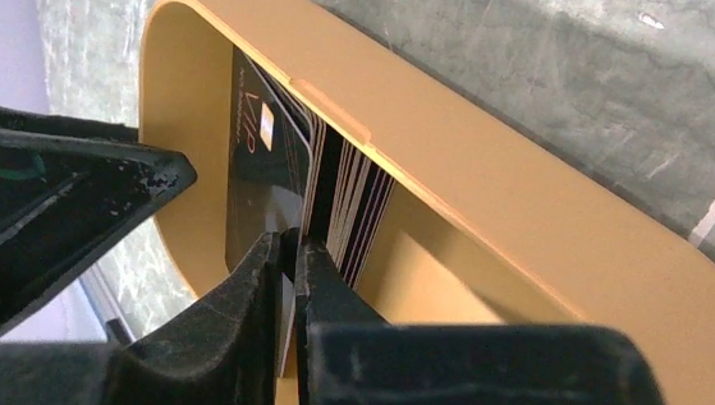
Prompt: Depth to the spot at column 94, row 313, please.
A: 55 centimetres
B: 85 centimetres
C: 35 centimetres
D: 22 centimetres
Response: A

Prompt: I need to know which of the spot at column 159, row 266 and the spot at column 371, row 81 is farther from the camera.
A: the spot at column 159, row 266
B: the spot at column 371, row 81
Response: A

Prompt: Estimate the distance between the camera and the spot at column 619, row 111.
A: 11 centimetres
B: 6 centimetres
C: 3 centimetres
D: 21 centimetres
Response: A

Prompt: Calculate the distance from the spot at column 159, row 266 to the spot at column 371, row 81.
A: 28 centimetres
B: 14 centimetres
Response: A

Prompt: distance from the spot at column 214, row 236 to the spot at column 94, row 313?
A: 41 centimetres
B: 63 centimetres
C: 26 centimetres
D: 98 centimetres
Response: A

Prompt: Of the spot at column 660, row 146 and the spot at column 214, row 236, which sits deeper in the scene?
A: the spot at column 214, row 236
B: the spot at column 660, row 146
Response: A

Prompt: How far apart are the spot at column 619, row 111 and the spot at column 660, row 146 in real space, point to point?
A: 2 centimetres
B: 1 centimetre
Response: B

